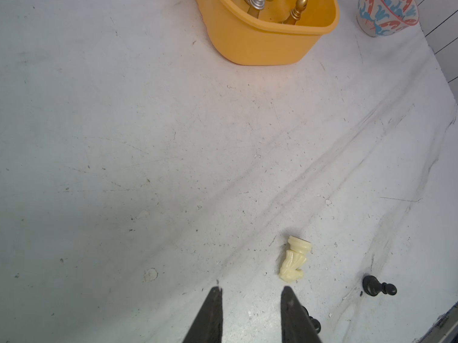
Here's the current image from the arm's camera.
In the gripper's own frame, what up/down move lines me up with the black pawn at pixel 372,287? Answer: The gripper's vertical error to the black pawn at pixel 372,287, expressed in its own frame, is 11.9cm down.
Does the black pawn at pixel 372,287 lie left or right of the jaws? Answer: To bring the tool in line with the black pawn at pixel 372,287, nudge it right.
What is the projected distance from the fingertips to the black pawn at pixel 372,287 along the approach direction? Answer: Measured along the approach axis, the fingertips are short of the black pawn at pixel 372,287 by 9.4cm.
